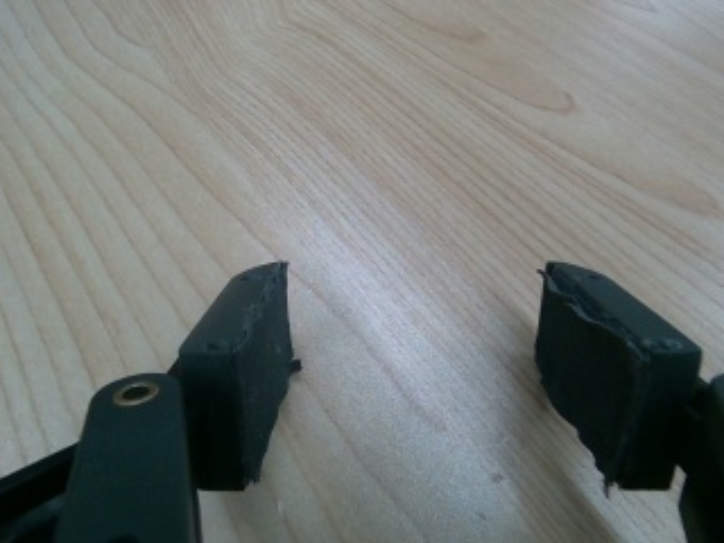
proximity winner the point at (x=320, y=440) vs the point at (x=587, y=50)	point at (x=320, y=440)
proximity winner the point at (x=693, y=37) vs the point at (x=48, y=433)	point at (x=48, y=433)
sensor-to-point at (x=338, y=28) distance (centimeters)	17
